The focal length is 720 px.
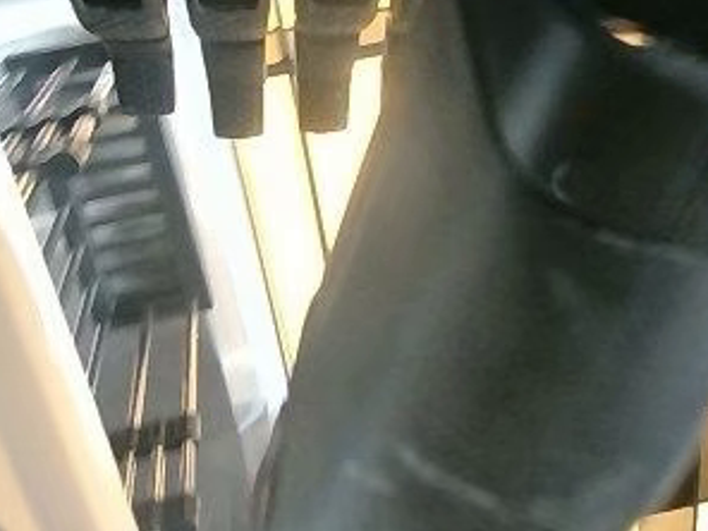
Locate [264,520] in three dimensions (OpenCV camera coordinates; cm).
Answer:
(-1.1, 3.0, 9.0)

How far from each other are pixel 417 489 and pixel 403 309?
0.060 ft

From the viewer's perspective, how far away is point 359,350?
7.1cm

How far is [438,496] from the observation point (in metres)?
0.07

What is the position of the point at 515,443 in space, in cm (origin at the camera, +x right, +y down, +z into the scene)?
(1.4, 1.5, 6.7)

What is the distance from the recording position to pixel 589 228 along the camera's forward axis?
5.5cm

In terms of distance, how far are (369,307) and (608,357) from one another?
21 mm

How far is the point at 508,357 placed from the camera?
63mm

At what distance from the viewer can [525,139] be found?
0.177 feet

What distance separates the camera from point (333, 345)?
74mm

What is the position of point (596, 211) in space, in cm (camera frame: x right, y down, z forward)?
(1.8, -0.4, 5.5)

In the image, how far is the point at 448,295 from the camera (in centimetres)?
6.2

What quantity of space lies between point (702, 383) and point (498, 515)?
22 mm

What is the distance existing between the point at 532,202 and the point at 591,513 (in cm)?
3.2

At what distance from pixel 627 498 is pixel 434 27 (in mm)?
46

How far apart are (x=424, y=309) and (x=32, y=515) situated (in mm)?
68

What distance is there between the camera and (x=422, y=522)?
0.07 metres

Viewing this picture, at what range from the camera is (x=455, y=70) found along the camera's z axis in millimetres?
56
